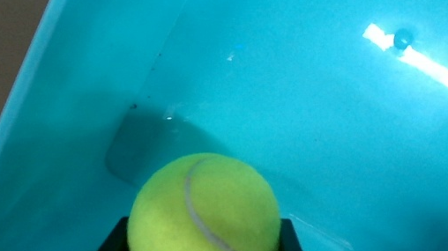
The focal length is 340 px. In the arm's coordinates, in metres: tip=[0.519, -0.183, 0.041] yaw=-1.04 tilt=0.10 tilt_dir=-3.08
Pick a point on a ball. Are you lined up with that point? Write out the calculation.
Ball: at (205, 244)
Going straight down, the gripper lands at: (208, 234)
Error right in the image ≈ 0.004 m
Error up in the image ≈ 0.025 m, ignoring height (the point only appears below the landing spot because of the viewpoint)
Image right, in the arm's axes = (cos(yaw), sin(yaw)) = (cos(-1.04), sin(-1.04)) = (0.506, -0.862)
Image up, in the arm's axes = (-sin(yaw), cos(yaw)) = (0.862, 0.506)
Move = error right × image right + error up × image up = 0.004 × (0.506, -0.862) + 0.025 × (0.862, 0.506) = (0.024, 0.009) m
Goal = tip + move = (0.519, -0.183) + (0.024, 0.009) = (0.543, -0.174) m
Distance to move = √(0.024² + 0.009²) = 0.026 m
Lined up (within 0.02 m)? 0.026 ≥ 0.02, so no
